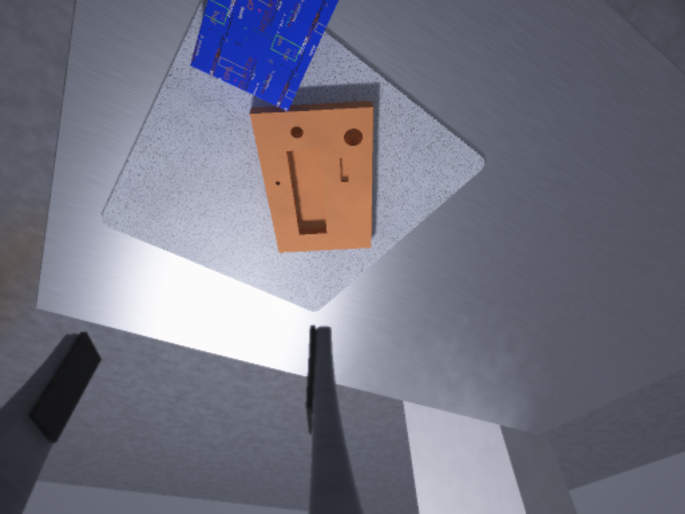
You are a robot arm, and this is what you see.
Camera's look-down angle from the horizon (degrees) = 44°
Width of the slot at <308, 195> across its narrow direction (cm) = 3.6 cm
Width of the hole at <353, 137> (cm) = 2.0 cm
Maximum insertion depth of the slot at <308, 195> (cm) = 1.1 cm
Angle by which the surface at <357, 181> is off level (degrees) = 0°
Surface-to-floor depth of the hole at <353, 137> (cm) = 1.2 cm
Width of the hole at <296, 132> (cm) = 1.4 cm
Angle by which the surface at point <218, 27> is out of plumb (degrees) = 90°
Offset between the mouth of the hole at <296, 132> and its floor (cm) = 1.0 cm
